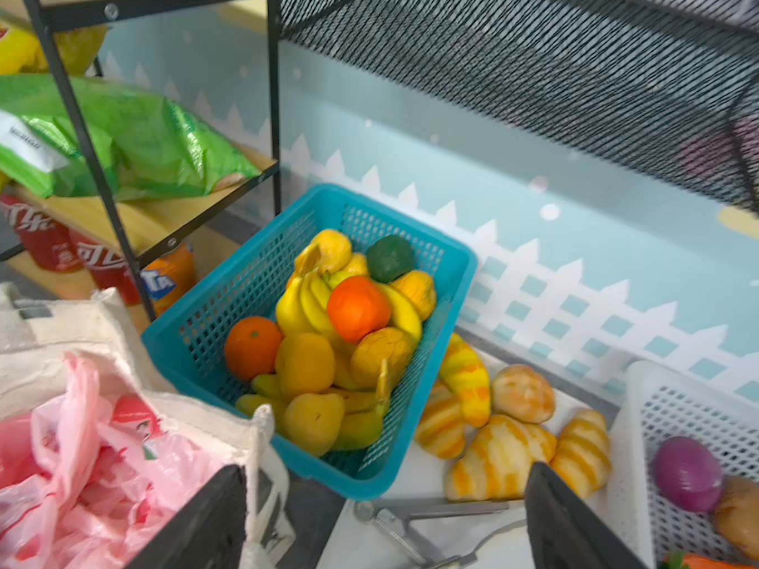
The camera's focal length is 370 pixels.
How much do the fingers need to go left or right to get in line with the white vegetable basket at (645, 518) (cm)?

Right 23.1cm

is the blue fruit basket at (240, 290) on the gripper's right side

No

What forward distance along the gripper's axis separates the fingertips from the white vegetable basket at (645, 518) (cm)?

14.0cm

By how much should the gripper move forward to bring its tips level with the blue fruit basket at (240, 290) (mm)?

334mm

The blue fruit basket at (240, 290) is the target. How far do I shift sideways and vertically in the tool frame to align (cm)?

Left 16.9cm, down 12.7cm

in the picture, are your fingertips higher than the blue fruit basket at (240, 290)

No

